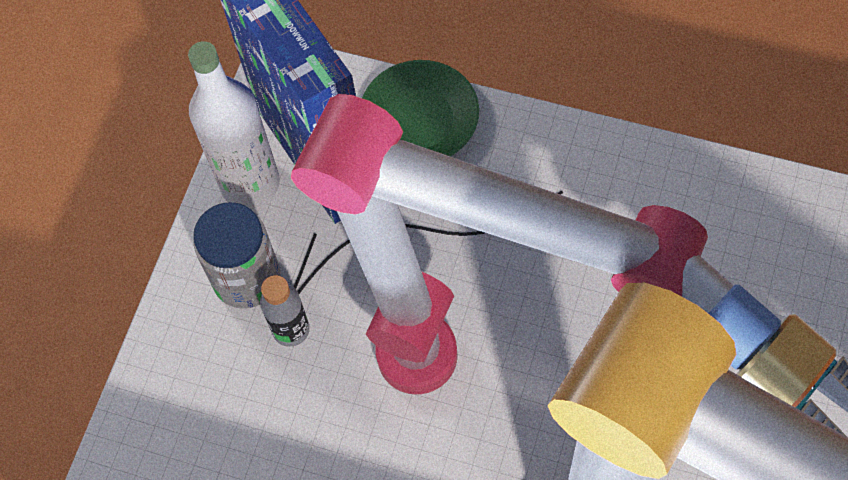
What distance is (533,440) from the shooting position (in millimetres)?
1633

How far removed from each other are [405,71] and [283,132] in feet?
0.635

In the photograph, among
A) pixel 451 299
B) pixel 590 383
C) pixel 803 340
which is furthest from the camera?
pixel 451 299

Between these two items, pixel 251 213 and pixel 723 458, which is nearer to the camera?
pixel 723 458

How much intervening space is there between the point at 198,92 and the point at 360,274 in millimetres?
306

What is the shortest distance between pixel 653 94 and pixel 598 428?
163.8cm

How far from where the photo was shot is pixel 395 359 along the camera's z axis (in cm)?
164.5

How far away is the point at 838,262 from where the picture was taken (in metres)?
1.702

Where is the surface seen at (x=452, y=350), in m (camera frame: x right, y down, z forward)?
(0.033, 0.127, 1.646)

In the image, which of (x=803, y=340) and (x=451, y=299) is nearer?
(x=803, y=340)

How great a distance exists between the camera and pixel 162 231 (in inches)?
96.58

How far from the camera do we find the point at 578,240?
1.328 metres

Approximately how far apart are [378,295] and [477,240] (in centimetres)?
30.7

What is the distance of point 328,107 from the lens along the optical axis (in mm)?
1245

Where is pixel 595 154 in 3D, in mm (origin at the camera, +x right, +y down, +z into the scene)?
(212, -106, 1779)

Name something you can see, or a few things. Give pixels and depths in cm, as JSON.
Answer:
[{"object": "jar", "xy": [235, 253], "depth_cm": 160.4}, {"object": "box", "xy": [287, 68], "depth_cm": 150.5}]

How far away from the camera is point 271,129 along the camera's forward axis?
180.8 cm

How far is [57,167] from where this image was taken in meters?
2.516
